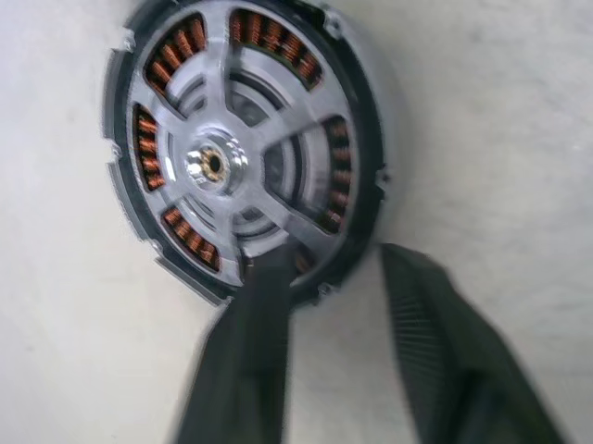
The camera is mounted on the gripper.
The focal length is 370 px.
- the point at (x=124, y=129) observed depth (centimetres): 11.3
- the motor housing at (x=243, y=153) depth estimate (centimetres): 9.3
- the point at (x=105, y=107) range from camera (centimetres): 10.9
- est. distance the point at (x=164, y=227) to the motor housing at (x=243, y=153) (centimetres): 4.3
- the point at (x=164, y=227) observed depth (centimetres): 11.8
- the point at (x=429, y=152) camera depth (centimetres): 9.4
